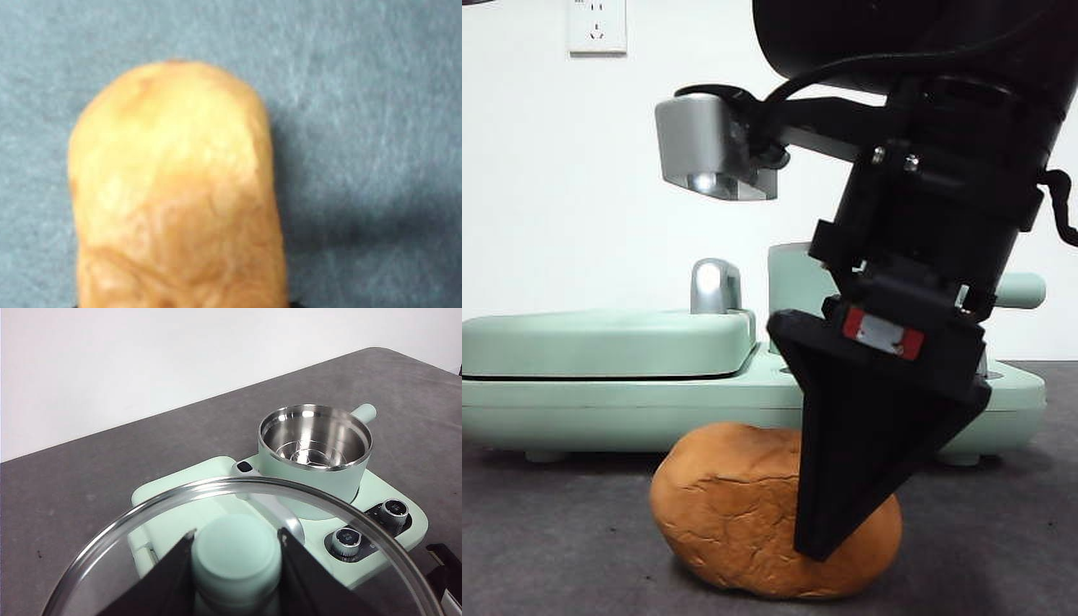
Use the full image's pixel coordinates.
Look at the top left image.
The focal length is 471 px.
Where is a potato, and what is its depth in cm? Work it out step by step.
Position in the image: (177, 241)
Endpoints: (78, 257), (282, 237)
Size in pixels = sqrt((282 - 78)^2 + (257 - 237)^2) = 205 px
Physical size ≈ 4.4 cm
Distance from the camera = focal length * physical size / size in pixels = 471 * 4.4 / 205 = 10.1 cm
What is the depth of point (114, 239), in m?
0.095
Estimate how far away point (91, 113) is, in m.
0.106
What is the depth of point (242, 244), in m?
0.096
